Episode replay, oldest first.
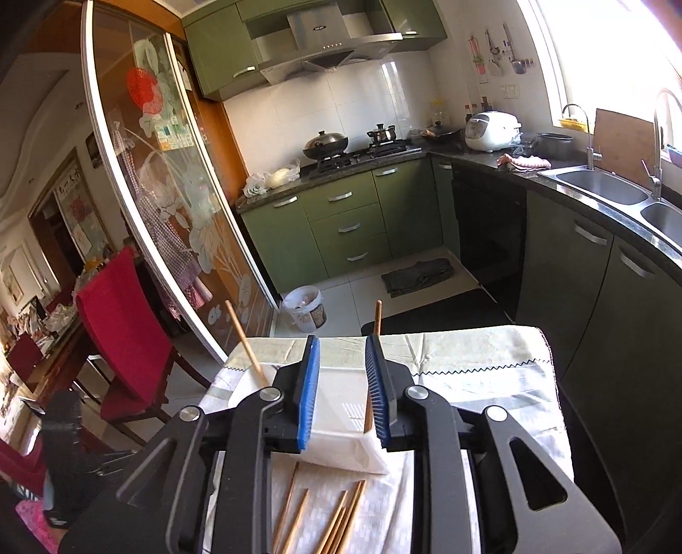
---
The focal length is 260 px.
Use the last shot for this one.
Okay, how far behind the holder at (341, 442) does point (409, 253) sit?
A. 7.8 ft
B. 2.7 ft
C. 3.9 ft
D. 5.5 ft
D
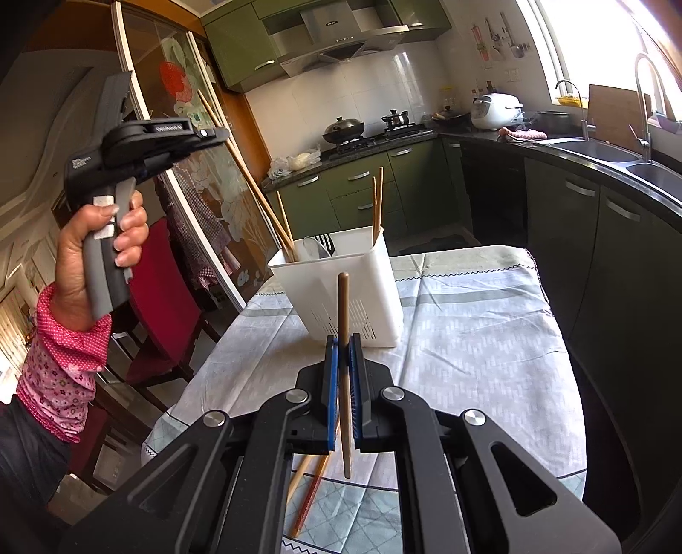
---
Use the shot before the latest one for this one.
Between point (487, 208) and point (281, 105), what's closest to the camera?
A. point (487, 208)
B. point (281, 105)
A
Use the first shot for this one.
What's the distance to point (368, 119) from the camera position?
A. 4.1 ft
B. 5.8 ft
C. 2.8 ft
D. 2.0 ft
B
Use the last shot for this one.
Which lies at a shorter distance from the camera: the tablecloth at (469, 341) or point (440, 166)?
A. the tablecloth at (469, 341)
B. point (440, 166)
A
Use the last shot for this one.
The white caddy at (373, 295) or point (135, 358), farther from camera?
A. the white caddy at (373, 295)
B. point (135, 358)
B
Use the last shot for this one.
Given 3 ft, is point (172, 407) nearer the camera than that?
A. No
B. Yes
B
